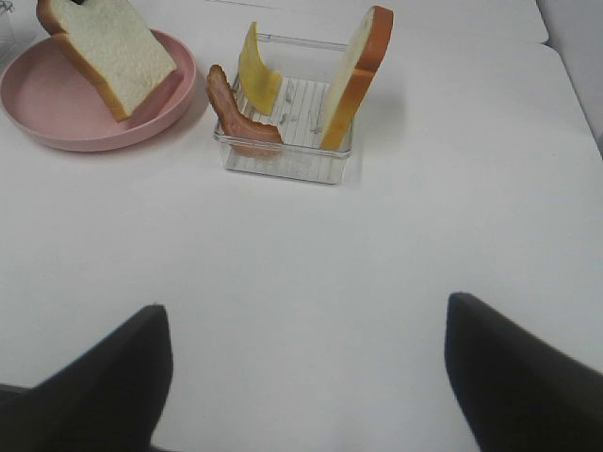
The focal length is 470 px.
<question>How far from the tips of my gripper is the bacon strip near 236,124 (millimeters)? No need to be exact.</question>
<answer>365 millimetres</answer>
